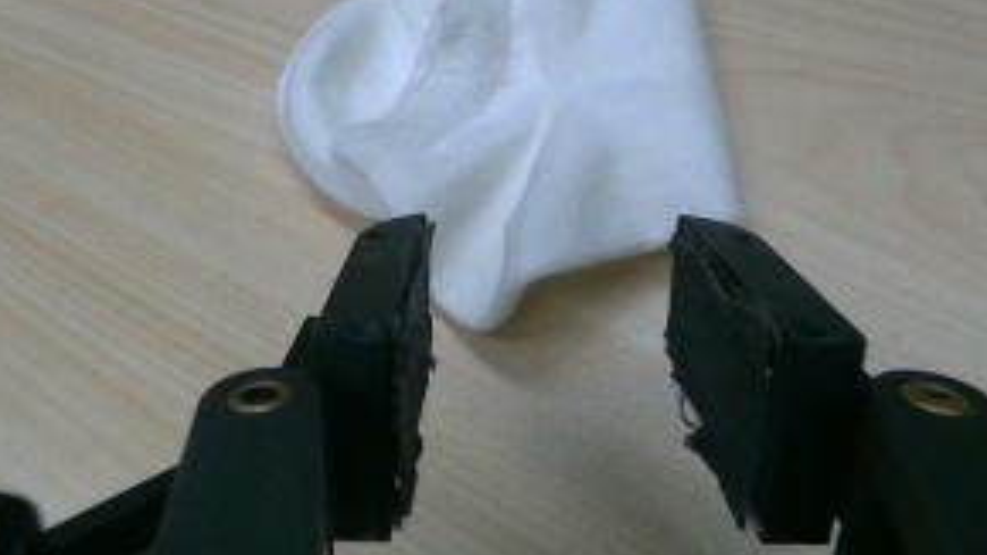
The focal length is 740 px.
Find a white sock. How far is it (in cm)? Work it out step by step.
Pixel: (498, 100)
Opposite edges: (338, 198), (702, 38)
Apparent size = √((702 - 338)² + (198 - 38)²) = 398 px
True size ≈ 8.7 cm
Depth = focal length × true size / apparent size = 740 × 8.7 / 398 = 16.2 cm
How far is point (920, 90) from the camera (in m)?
0.163
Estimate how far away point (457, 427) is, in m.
0.137
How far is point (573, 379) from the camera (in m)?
0.139
